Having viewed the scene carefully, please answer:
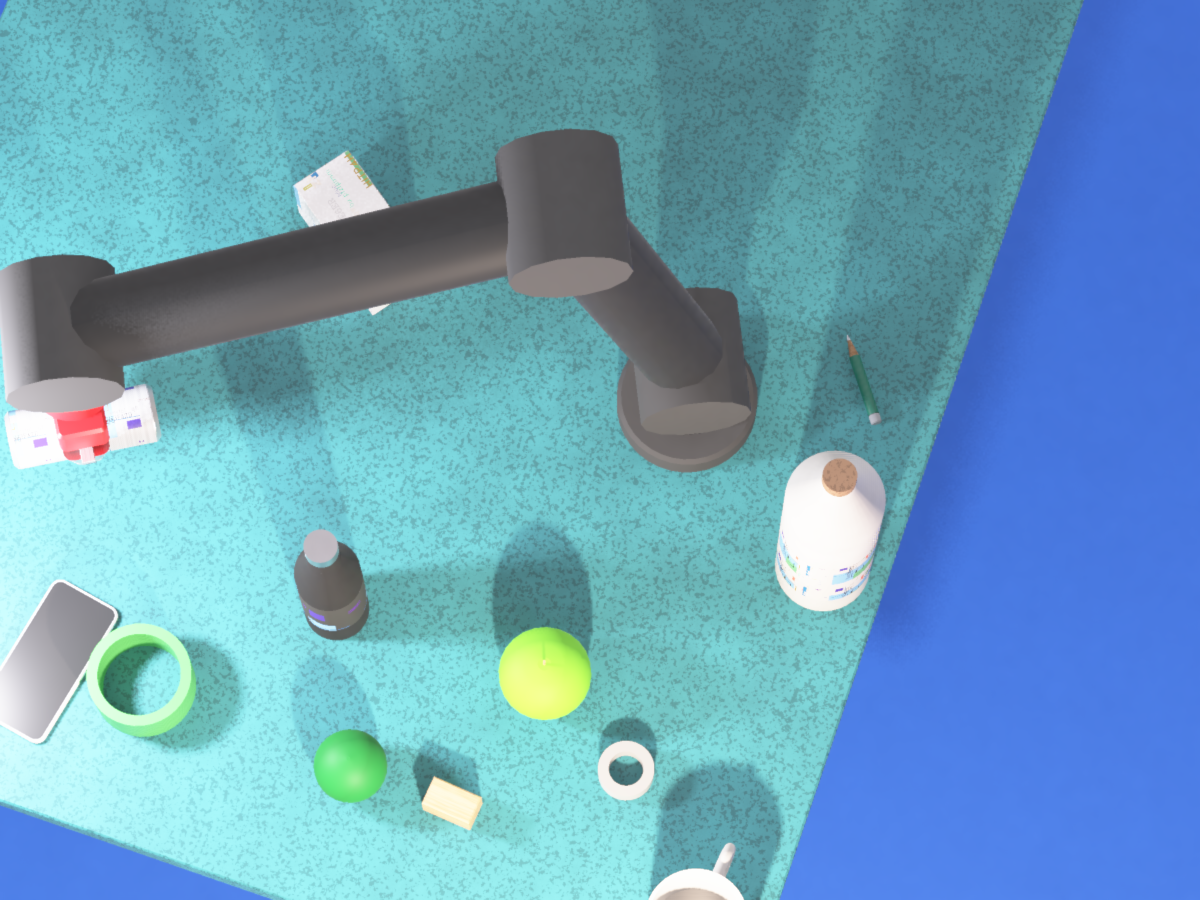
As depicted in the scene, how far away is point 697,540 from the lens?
395.9 cm

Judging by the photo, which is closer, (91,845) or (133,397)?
(133,397)

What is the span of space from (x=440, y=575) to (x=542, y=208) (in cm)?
65.7

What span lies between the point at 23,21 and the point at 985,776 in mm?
1445

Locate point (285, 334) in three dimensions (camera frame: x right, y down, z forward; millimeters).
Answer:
(-295, -108, 4015)

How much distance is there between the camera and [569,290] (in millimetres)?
3443

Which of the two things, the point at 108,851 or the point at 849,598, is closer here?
the point at 849,598

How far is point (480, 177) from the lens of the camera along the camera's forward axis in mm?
4057

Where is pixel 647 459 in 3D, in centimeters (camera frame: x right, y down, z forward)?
(4.4, 0.9, 397.2)

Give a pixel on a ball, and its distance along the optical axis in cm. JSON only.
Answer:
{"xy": [350, 766], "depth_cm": 383.5}

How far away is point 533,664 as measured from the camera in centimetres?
384.9

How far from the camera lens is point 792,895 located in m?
4.78

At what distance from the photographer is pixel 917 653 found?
4851 mm

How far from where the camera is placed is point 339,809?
389.2 cm

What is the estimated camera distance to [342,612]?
3839 mm

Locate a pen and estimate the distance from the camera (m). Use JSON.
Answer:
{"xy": [863, 384], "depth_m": 3.989}

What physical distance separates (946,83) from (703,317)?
0.47 m

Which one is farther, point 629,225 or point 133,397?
point 133,397

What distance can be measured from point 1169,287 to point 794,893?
839mm
